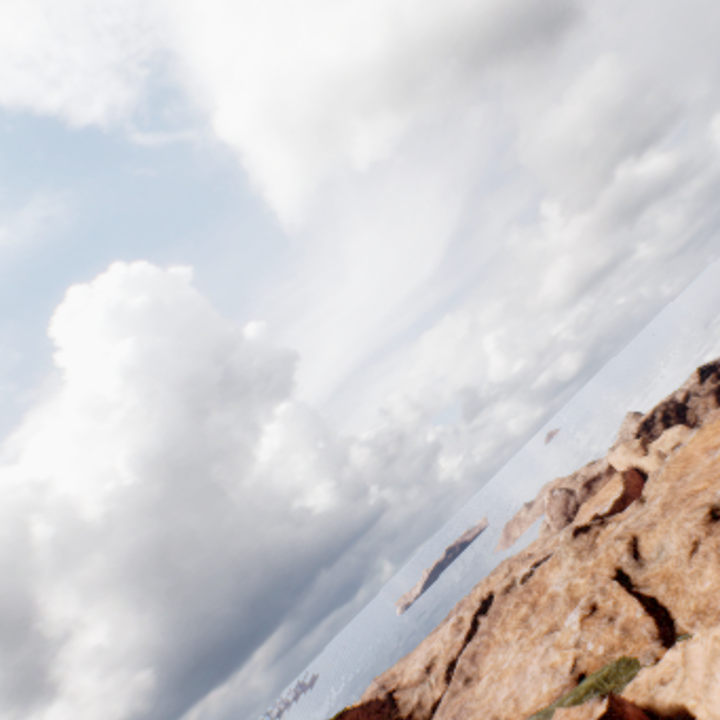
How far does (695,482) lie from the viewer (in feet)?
171

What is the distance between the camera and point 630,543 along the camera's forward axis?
48.7 m

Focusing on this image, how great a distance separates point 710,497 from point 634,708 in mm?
20366

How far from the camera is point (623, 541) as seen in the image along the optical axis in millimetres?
49670

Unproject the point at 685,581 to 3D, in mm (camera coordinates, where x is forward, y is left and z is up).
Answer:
(40429, -20910, -14318)

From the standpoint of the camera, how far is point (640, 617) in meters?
39.5

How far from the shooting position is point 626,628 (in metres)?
40.0

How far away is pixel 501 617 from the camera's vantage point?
6619 centimetres

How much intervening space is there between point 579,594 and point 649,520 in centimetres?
870

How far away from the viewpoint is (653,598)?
136ft

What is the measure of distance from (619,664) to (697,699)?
12.9 metres

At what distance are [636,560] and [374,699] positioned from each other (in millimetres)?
41291

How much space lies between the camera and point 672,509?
51.0 metres

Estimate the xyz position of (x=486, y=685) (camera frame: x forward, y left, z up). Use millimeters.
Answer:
(50494, -10031, -25507)

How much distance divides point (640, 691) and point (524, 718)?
12.6m

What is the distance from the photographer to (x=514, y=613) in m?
64.9

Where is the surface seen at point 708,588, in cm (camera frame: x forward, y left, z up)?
(3721, -2071, -1361)

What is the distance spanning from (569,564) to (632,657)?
91.3 ft
